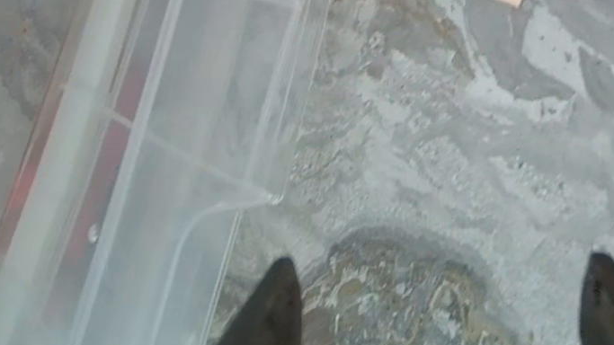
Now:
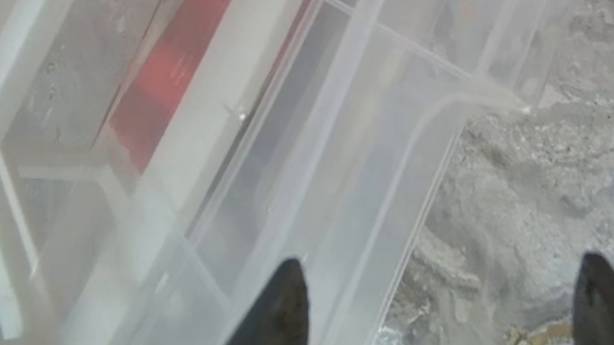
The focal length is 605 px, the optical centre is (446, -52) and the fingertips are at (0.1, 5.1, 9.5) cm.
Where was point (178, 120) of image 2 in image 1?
[23, 223]
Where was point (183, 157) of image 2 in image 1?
[29, 241]
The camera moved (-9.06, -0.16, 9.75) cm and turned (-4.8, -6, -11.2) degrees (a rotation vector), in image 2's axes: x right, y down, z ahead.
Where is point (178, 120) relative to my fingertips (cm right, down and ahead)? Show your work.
Same point in image 1: (23, 223)
Lens distortion: small
With the camera's turn undone = (23, 223) rotated by (4.8, 6, 11.2) degrees = (85, 76)
Shift in x = 85 - 178 = -93 px
Pixels from centre = 85 - 446 = -361 px
Depth = (focal length * move right - pixels from centre * move ahead) / shift = (605 * (-9.06) - (-361) * 9.75) / (-93) = (-5481.3 - (-3519.75)) / (-93) = -1961.55 / (-93) = 21.1 cm
Right of the camera ~ -9.3 cm
Down from the camera ~ 5.6 cm
From the fingertips = (right, down, depth) - fingertips = (-9.3, 5.6, 21.1) - (0.1, 5.1, 9.5) = (-9.4, 0.5, 11.6) cm
If I closed now, would that point be between the fingertips? no
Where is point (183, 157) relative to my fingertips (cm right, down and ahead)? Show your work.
Same point in image 1: (29, 241)
Lens distortion: small
With the camera's turn undone = (29, 241) rotated by (4.8, 6, 11.2) degrees = (88, 93)
Shift in x = 88 - 183 = -95 px
Pixels from centre = 88 - 446 = -358 px
Depth = (focal length * move right - pixels from centre * move ahead) / shift = (605 * (-9.06) - (-358) * 9.75) / (-95) = (-5481.3 - (-3490.5)) / (-95) = -1990.8 / (-95) = 21.0 cm
Right of the camera ~ -9.1 cm
Down from the camera ~ 6.7 cm
From the fingertips = (right, down, depth) - fingertips = (-9.1, 6.7, 21.0) - (0.1, 5.1, 9.5) = (-9.2, 1.6, 11.5) cm
If I closed now, would that point be between the fingertips? no
